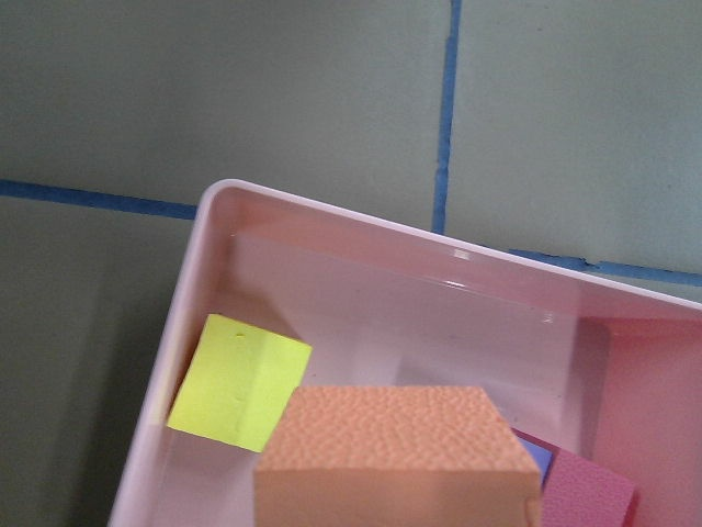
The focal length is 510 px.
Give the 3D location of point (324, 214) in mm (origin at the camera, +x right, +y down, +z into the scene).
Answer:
(-14, -27, 262)

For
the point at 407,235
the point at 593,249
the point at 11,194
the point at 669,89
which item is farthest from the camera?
the point at 669,89

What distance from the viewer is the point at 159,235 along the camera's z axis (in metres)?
0.34

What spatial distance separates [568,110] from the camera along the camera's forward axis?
41.2 cm

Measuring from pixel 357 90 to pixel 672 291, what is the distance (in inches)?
11.92

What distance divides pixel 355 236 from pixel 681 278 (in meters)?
0.30

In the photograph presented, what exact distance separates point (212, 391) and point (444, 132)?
0.25m

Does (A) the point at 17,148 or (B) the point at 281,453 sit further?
(A) the point at 17,148

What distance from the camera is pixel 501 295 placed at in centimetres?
37.8

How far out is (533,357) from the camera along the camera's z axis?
1.260 ft

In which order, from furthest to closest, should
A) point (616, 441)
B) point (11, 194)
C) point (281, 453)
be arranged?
point (616, 441) > point (11, 194) > point (281, 453)

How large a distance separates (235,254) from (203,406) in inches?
4.32

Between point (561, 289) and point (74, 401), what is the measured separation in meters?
0.31

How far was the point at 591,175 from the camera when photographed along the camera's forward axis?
0.41 m

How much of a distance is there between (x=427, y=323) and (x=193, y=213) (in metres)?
0.18

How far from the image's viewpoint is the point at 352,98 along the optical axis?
14.71 inches

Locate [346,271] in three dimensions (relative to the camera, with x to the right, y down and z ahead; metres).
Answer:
(-0.004, 0.004, 0.359)

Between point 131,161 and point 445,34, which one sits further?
point 445,34

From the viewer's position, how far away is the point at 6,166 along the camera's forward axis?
1.055 ft

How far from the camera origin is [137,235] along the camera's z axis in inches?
13.16

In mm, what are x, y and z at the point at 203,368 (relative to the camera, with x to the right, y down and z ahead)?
(-80, 55, 275)

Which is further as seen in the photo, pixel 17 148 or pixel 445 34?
pixel 445 34

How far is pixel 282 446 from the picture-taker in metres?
0.09
